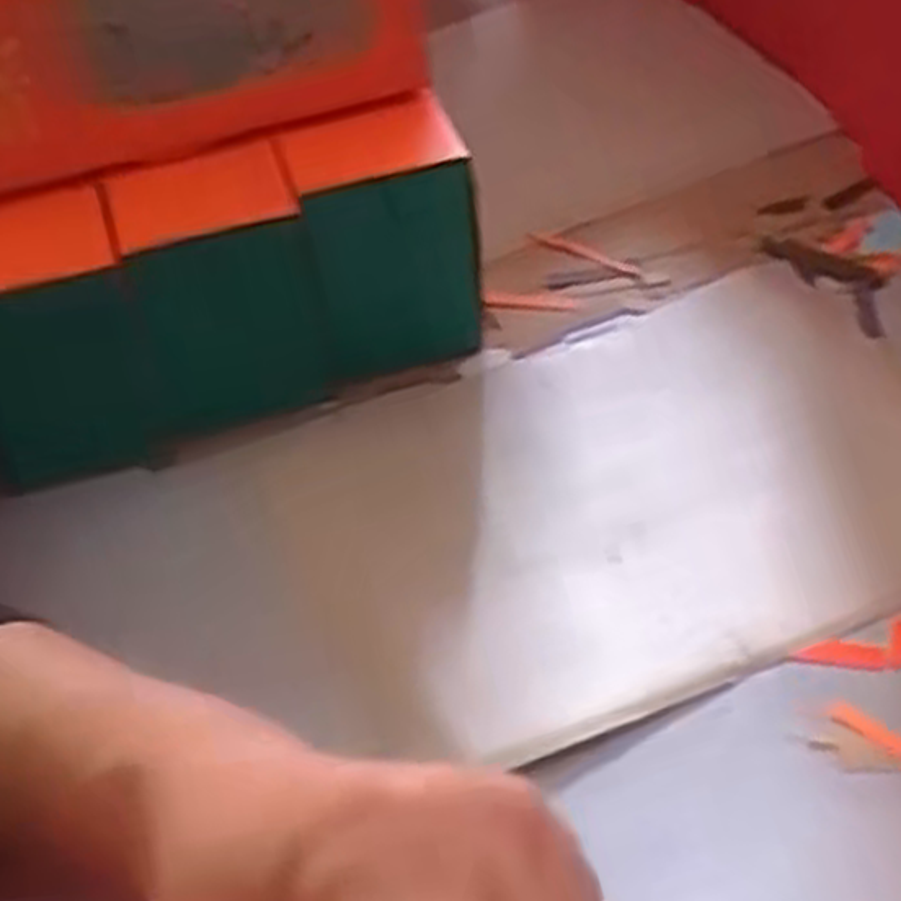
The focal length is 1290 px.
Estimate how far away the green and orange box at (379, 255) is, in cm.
126.4
